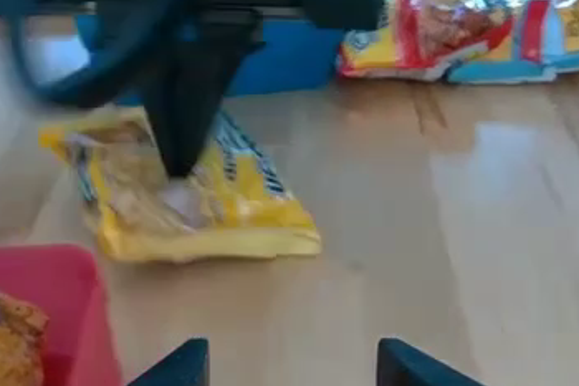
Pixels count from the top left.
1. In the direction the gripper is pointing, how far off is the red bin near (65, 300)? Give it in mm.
112 mm.
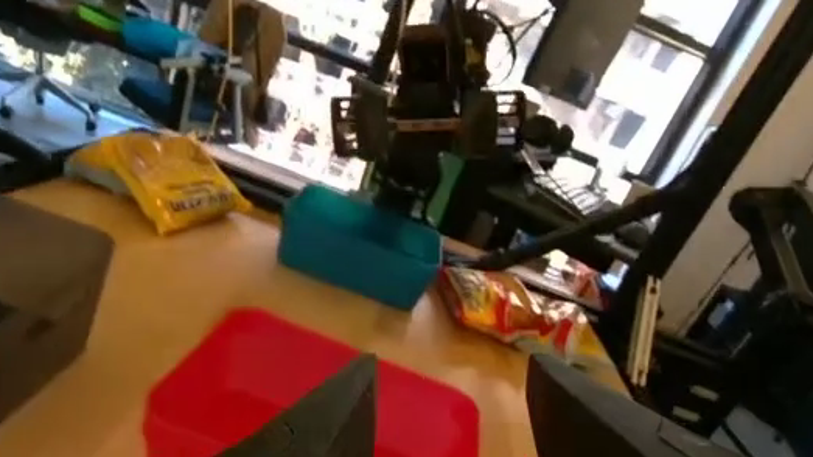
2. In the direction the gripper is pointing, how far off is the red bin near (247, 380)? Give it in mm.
214 mm.
